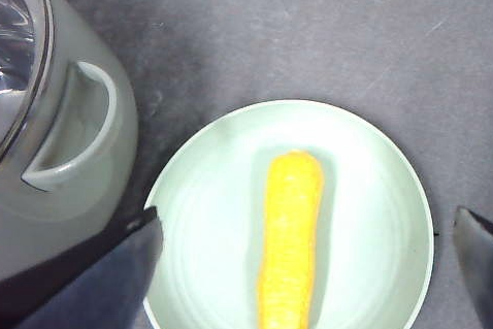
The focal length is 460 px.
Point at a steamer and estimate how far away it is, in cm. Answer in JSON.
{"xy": [74, 172], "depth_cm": 24.4}
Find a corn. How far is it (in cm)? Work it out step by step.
Pixel: (291, 243)
Endpoints: (262, 254), (314, 259)
Span in the image = √((314 - 262)² + (259 - 254)²) = 52 px
Physical span ≈ 3.4 cm
Depth = focal length · physical span / span in the image = 460 · 3.4 / 52 = 30.1 cm
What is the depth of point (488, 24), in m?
0.401
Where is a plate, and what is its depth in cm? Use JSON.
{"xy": [383, 193], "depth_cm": 33.9}
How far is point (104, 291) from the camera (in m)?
0.099
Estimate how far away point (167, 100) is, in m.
0.392
